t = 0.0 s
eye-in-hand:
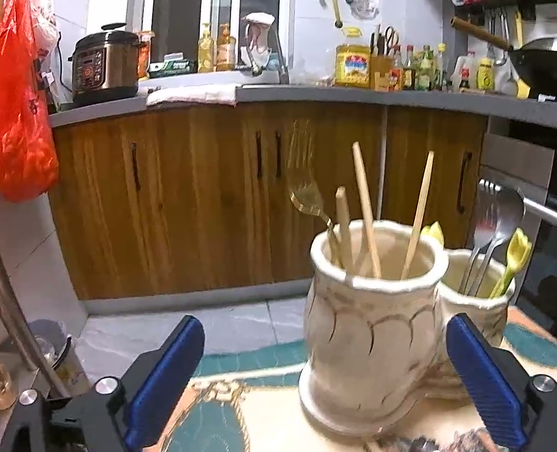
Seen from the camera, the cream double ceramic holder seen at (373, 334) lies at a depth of 0.16 m.
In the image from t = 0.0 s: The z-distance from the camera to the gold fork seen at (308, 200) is 0.20 m.
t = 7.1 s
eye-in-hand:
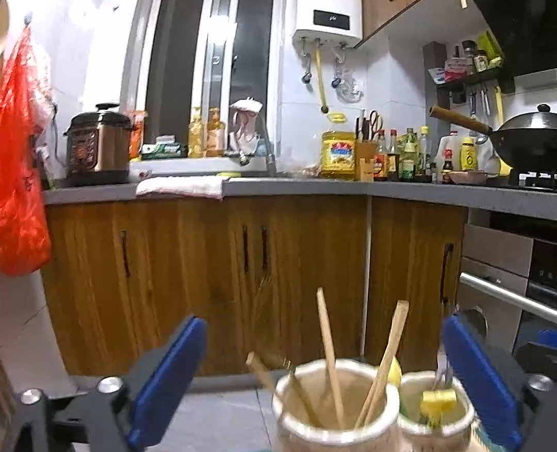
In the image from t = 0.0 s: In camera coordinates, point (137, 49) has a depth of 0.99 m.
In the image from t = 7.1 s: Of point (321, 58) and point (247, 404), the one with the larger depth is point (321, 58).
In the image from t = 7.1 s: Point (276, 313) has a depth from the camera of 1.10 m.
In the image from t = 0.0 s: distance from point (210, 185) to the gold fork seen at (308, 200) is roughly 0.86 m
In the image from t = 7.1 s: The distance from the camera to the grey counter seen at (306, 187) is 1.02 m.
